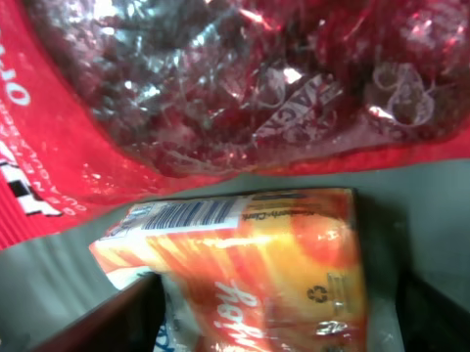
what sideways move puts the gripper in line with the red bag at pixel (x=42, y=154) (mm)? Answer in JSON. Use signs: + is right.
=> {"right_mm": -52}
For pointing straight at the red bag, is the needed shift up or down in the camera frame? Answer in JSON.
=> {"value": "up"}
